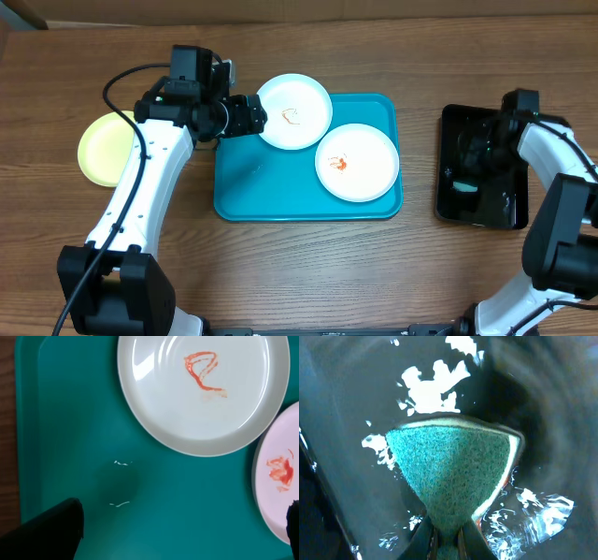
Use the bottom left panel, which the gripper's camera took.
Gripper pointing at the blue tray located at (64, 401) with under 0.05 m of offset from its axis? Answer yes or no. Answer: No
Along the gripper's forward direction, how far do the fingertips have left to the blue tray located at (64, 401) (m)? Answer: 0.139 m
